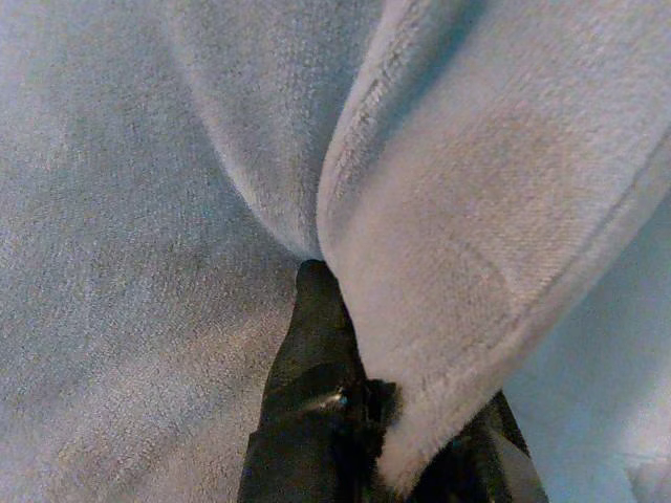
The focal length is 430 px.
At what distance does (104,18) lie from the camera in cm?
7.3

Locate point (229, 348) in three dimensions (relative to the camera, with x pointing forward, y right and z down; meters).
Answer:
(0.095, -0.024, 0.022)

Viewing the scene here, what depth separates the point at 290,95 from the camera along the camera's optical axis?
0.067 metres

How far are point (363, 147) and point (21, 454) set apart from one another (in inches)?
4.11

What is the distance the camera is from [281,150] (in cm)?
7.4

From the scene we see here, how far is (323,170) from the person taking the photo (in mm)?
70

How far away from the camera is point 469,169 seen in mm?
55

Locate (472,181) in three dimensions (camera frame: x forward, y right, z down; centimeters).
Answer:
(5.5, 1.8, -0.9)

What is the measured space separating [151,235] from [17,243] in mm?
27

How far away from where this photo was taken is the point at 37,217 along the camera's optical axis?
0.282 feet

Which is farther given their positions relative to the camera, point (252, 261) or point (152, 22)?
point (252, 261)

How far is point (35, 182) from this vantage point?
8.4 centimetres

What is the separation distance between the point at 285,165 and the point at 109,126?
3.6cm

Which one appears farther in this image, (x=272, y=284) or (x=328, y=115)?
(x=272, y=284)

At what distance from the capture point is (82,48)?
0.076 m

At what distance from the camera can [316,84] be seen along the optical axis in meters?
0.065

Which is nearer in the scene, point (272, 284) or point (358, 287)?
point (358, 287)

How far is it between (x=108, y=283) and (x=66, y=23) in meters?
0.050

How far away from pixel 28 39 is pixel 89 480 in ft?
0.302

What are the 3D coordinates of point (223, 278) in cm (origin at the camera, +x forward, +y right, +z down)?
(9.3, -2.5, 0.6)
